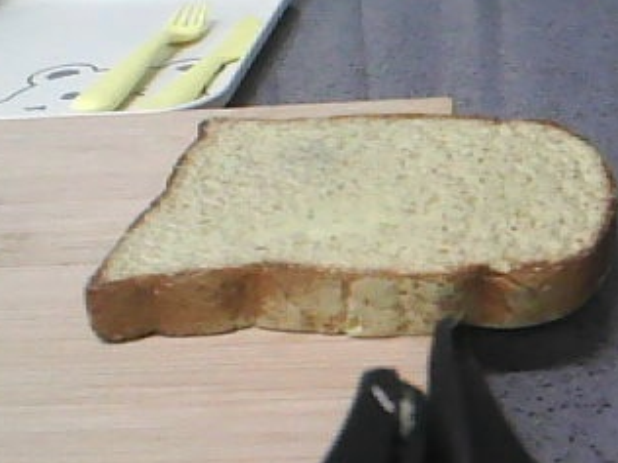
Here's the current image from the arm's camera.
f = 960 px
Euclidean the surface at column 591, row 151–the surface at column 325, row 387 ... 12.5 cm.
farther from lens, the surface at column 96, row 122 or the surface at column 591, row 151 ... The surface at column 96, row 122.
nearer of the surface at column 325, row 387 and the surface at column 14, row 153 ... The surface at column 325, row 387.
distance from camera to the surface at column 585, row 210 ... 27.0 cm.
depth at the surface at column 372, row 313 ... 25.3 cm.
